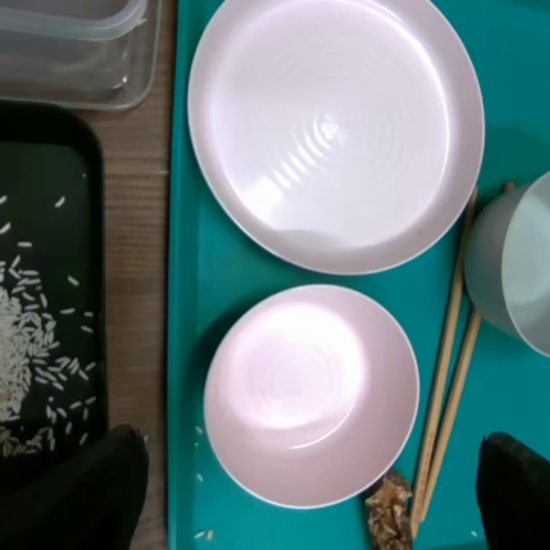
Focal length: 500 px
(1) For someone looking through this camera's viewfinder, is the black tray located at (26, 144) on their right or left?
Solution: left
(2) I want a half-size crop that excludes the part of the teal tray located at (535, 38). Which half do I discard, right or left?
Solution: right
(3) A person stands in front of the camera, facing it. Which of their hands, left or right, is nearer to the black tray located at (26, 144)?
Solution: right
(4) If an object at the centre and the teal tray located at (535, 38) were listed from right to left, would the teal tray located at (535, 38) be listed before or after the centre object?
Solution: before
